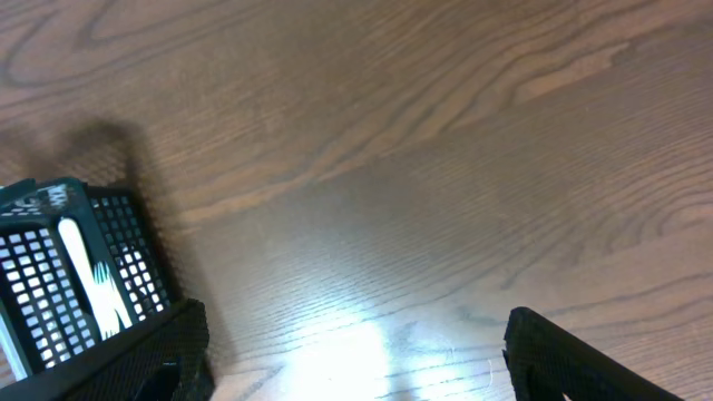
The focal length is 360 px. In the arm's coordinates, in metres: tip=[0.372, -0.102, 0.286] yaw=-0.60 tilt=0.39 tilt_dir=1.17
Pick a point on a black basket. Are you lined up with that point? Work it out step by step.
Black basket: pixel (48, 324)
Where the gripper would land: (376, 217)
Gap right in the picture ≈ -0.342 m
Gap up in the picture ≈ -0.114 m
Picture right, in the arm's axes = (cos(yaw), sin(yaw)) = (cos(-0.60), sin(-0.60)) = (0.825, -0.565)
Picture up, in the arm's axes = (-sin(yaw), cos(yaw)) = (0.565, 0.825)
Move = gap right · picture right + gap up · picture up = -0.342 · (0.825, -0.565) + (-0.114) · (0.565, 0.825) = (-0.347, 0.099) m
New position = tip + move = (0.372, -0.102) + (-0.347, 0.099) = (0.025, -0.003) m
Distance to move = √((-0.347)² + 0.099²) = 0.361 m
Lined up (within 0.02 m)? 0.361 ≥ 0.02, so no
